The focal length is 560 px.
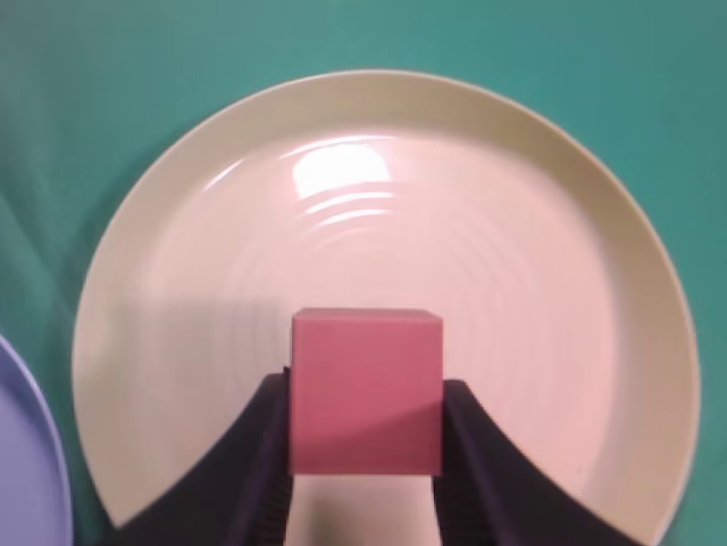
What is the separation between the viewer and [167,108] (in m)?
0.236

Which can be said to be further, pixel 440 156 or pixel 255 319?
pixel 440 156

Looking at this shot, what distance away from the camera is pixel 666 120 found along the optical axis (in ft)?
0.771

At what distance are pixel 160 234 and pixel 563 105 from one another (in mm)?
171

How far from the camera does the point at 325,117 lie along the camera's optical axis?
21.8cm

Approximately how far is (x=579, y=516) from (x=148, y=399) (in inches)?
5.55

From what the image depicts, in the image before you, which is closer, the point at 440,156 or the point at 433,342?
the point at 433,342

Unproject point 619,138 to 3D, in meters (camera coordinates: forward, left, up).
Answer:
(0.231, -0.104, 0.047)

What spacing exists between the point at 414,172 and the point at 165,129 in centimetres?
10.5

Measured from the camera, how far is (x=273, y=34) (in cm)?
25.4

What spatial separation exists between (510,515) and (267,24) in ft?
0.788

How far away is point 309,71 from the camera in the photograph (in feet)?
0.801

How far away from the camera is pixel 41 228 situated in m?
0.212

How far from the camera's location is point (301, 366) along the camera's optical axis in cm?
10.1

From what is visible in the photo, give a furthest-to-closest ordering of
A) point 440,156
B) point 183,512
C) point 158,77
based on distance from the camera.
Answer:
point 158,77, point 440,156, point 183,512

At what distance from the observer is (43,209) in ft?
0.706

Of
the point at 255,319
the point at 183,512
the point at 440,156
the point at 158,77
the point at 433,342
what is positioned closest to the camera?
the point at 183,512

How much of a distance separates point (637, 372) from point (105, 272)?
17.4 centimetres

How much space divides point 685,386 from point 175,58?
233 millimetres

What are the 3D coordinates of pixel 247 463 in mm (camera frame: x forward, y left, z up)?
(82, 17, -31)

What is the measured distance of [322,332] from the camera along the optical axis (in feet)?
0.333

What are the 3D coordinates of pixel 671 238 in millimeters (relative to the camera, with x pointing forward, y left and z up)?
(212, -115, 5)

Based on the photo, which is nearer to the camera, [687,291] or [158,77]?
[687,291]
